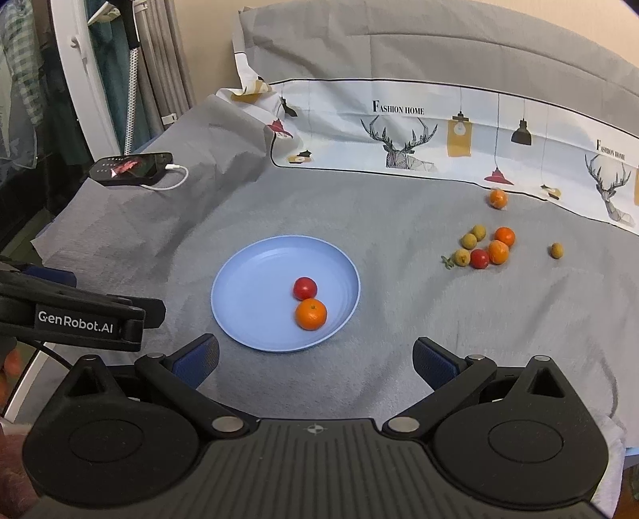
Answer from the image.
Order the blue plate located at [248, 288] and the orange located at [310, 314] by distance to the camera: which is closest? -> the orange
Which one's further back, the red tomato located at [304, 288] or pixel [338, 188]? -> pixel [338, 188]
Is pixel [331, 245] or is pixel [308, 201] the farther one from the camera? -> pixel [308, 201]
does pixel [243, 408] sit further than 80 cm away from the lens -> no
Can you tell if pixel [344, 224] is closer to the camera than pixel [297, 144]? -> yes
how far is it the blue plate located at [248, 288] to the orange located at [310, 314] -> ~11.3 cm
